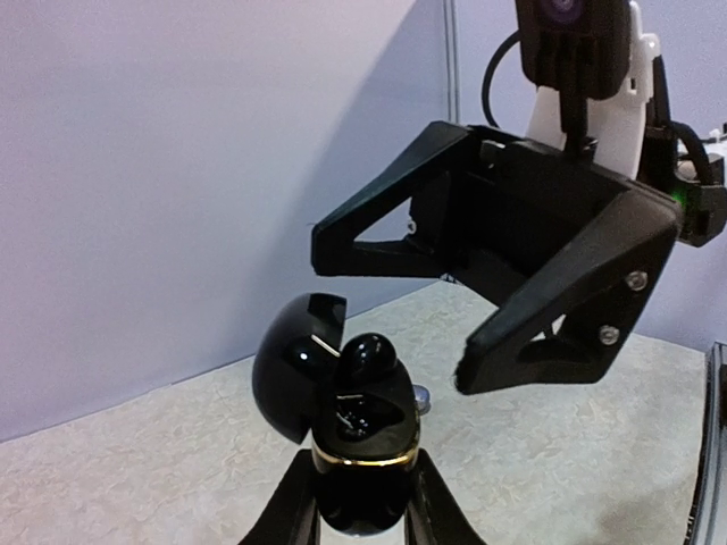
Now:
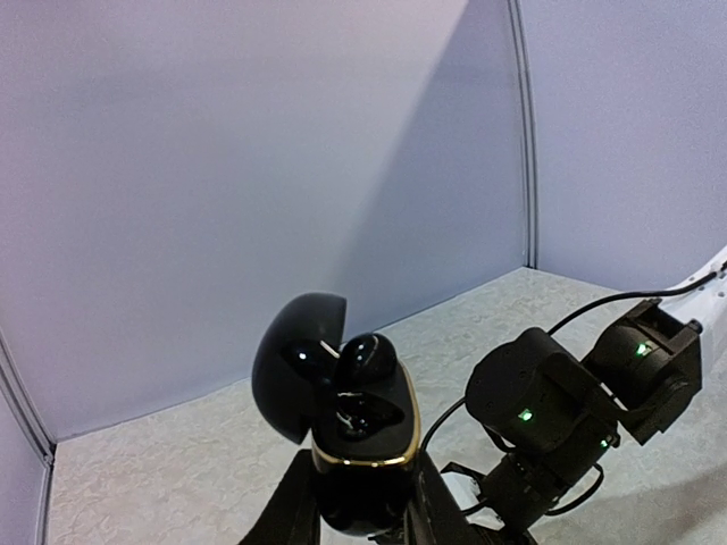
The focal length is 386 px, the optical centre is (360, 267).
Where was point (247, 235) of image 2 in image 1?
[164, 242]
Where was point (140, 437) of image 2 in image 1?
[57, 446]
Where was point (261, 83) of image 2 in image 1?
[189, 87]
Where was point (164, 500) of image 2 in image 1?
[81, 510]
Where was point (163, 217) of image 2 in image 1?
[82, 220]
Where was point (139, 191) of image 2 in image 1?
[59, 192]
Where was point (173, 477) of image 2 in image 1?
[90, 487]
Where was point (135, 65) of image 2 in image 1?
[66, 61]
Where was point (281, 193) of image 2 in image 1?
[200, 200]
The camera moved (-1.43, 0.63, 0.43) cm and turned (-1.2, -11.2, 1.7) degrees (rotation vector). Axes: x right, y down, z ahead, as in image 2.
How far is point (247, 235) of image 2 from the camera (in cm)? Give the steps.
Same point in image 1: (164, 242)
Lens distortion: too large to triangulate
Depth: about 59.1 cm
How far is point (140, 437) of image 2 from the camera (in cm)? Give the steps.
Same point in image 1: (57, 446)
Lens distortion: too large to triangulate
Depth: about 47.3 cm
